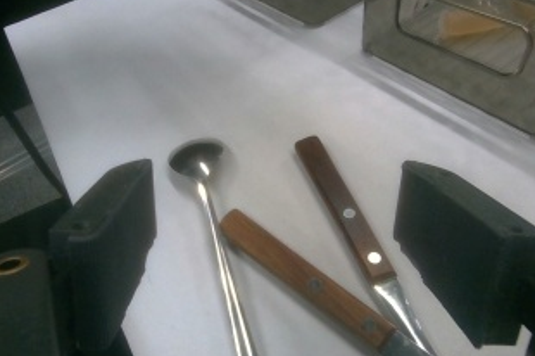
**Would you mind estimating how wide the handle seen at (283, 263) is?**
0.5in

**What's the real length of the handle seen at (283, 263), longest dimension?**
3.7in

